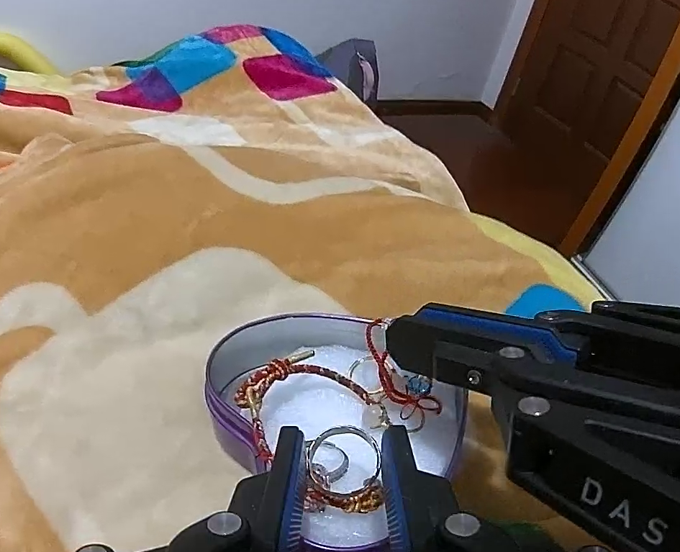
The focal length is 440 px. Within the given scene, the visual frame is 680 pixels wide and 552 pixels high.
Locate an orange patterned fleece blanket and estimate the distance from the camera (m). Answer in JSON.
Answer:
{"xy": [57, 268], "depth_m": 0.194}

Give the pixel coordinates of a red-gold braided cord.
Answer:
(288, 373)

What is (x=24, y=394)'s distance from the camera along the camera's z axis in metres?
0.15

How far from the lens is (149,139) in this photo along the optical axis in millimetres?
279

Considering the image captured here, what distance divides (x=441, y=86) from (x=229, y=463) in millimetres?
2047

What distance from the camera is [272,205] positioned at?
10.27 inches

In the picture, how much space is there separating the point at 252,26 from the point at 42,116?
389 mm

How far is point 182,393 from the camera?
0.579 ft

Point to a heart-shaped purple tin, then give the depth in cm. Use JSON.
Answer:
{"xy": [230, 419], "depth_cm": 14.2}

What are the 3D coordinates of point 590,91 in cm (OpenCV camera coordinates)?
(102.4, -79.8, 151.6)

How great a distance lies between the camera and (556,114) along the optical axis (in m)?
1.71

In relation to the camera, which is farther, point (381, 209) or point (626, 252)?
point (626, 252)

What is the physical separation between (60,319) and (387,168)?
1.292 feet

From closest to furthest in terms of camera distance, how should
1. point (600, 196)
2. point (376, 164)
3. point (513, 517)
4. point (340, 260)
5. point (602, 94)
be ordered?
point (513, 517) → point (340, 260) → point (376, 164) → point (600, 196) → point (602, 94)

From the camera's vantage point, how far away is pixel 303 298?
0.733ft

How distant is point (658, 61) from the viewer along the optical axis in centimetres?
119.3

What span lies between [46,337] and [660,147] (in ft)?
4.04

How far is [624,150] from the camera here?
0.93 m

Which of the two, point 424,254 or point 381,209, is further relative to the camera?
point 381,209

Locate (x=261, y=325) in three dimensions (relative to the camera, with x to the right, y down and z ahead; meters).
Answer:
(-0.031, 0.019, 0.174)
